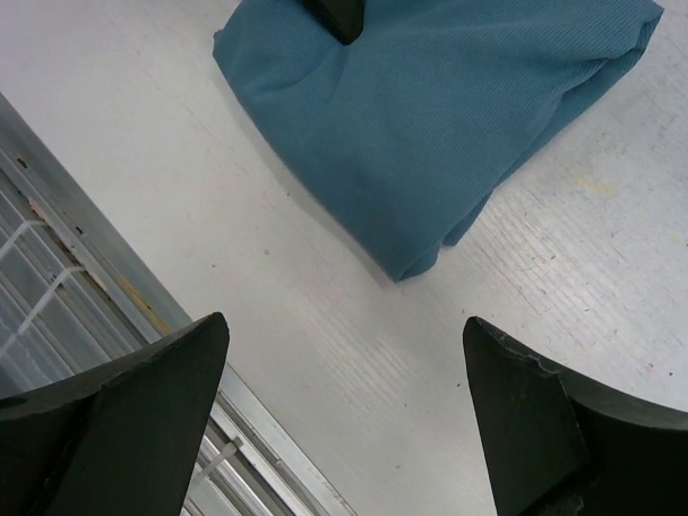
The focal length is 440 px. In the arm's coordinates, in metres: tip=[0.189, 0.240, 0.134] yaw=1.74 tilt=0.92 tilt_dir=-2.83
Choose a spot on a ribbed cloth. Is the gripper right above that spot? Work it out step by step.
Ribbed cloth: at (401, 125)
Spot straight below the gripper: (389, 309)
Gap right in the picture ≈ 0.009 m
Gap up in the picture ≈ 0.104 m
Picture right, in the arm's axes = (cos(yaw), sin(yaw)) = (cos(1.74), sin(1.74)) = (-0.168, 0.986)
Picture up, in the arm's axes = (-sin(yaw), cos(yaw)) = (-0.986, -0.168)
Move = gap right × picture right + gap up × picture up = 0.009 × (-0.168, 0.986) + 0.104 × (-0.986, -0.168) = (-0.104, -0.009) m
New position = tip + move = (0.189, 0.240) + (-0.104, -0.009) = (0.085, 0.231) m
Length of the move = √((-0.104)² + (-0.009)²) = 0.104 m
Lined up (within 0.02 m)? 0.104 ≥ 0.02, so no
